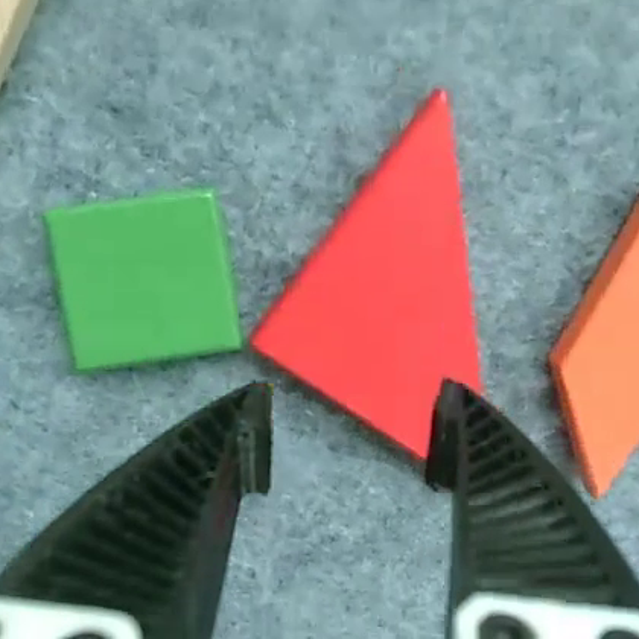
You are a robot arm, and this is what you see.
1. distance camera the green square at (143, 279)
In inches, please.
About 5.7 in.
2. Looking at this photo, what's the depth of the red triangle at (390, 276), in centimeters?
About 15.2 cm.
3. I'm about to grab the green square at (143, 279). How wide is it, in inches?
About 1.4 in.
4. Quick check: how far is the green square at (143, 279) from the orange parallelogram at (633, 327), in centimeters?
About 10.9 cm.
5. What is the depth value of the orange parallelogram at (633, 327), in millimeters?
About 156 mm.
